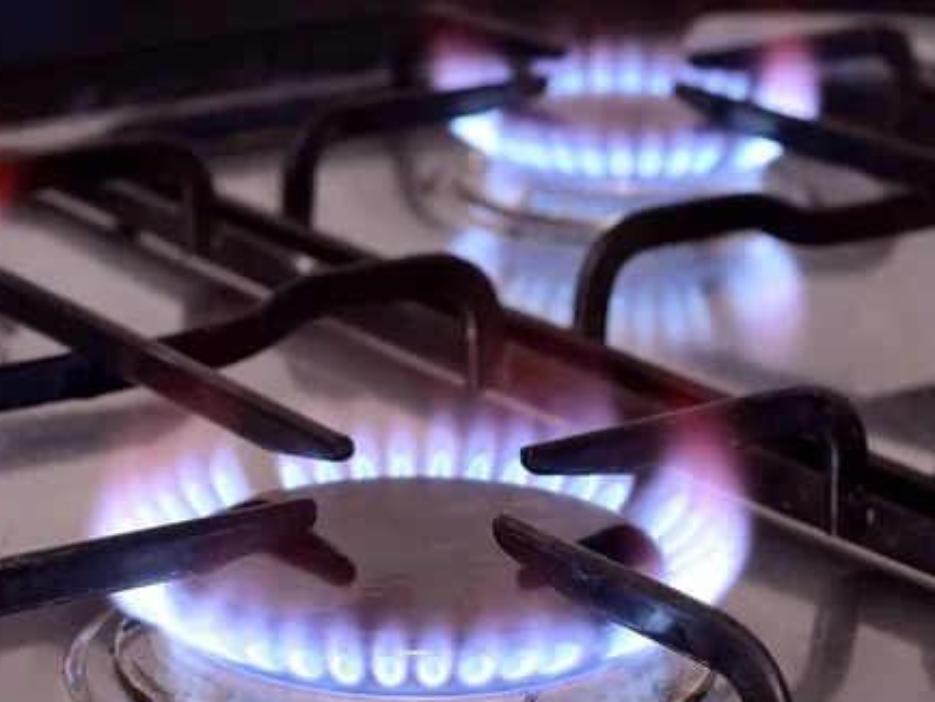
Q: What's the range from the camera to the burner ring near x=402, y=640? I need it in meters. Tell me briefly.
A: 0.515 m.
